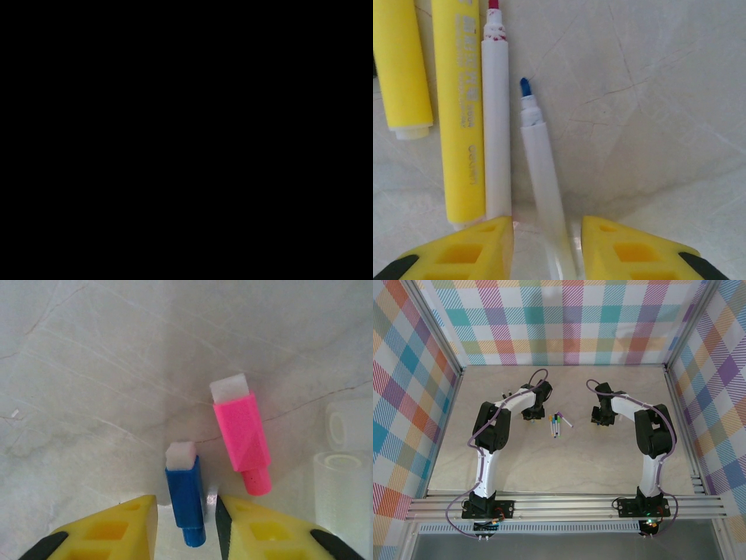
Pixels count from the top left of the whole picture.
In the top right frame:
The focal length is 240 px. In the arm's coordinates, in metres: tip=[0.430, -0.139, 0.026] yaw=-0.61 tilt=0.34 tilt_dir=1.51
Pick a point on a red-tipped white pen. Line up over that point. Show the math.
Red-tipped white pen: at (496, 112)
Where the gripper would land: (549, 223)
Error right in the picture: about -0.016 m
Error up in the picture: about 0.045 m
Picture right, in the arm's axes = (cos(yaw), sin(yaw)) = (cos(-0.61), sin(-0.61)) = (0.820, -0.573)
Picture up, in the arm's axes = (-sin(yaw), cos(yaw)) = (0.573, 0.820)
Move = error right * picture right + error up * picture up = -0.016 * (0.820, -0.573) + 0.045 * (0.573, 0.820) = (0.013, 0.046) m
Goal = tip + move = (0.430, -0.139) + (0.013, 0.046) = (0.443, -0.093) m
Distance to move = sqrt(0.013^2 + 0.046^2) = 0.048 m
Lined up to begin with (within 0.02 m)? 0.048 >= 0.02, so no
